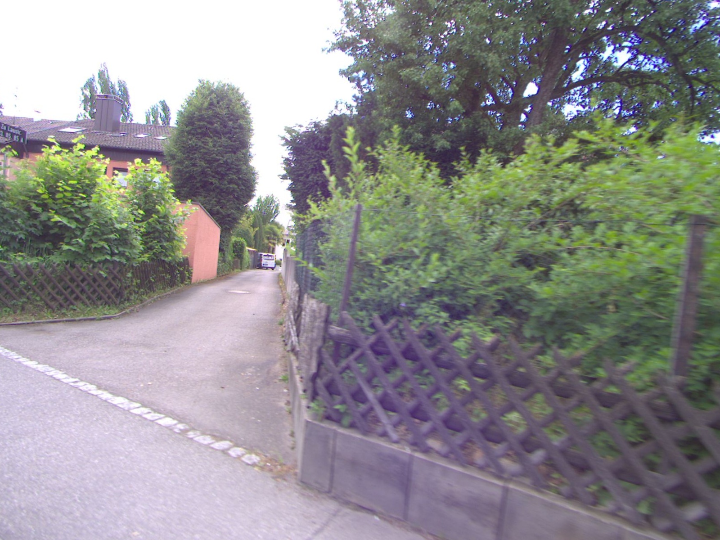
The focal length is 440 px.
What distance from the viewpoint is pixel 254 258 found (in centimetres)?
4704

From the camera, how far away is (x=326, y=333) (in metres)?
2.98

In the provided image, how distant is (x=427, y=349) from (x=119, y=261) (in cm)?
727

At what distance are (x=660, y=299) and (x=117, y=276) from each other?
850cm

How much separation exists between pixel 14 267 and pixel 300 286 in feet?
15.5

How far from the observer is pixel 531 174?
3572mm

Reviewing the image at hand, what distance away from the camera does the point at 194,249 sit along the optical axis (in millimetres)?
14647

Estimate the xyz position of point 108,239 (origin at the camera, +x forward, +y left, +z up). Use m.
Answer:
(8.38, 4.83, 0.57)

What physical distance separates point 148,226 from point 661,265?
10.7m

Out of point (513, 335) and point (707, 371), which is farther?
point (513, 335)

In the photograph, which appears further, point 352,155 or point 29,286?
point 29,286

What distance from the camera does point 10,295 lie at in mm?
6838

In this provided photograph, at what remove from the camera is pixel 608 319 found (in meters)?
3.16

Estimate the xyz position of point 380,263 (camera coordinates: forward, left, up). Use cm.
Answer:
(362, -16, 5)

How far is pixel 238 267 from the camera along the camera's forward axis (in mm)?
33808

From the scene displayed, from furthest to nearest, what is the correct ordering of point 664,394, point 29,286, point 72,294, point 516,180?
point 72,294
point 29,286
point 516,180
point 664,394

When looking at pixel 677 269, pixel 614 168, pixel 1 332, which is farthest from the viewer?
pixel 1 332

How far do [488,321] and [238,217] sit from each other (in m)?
21.8

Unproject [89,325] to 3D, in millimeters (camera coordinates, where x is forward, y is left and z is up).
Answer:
(7258, 4517, -895)

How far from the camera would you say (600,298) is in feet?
10.0

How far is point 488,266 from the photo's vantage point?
3575 mm

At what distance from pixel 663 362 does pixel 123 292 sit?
8.69m

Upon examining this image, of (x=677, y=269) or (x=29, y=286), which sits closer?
(x=677, y=269)
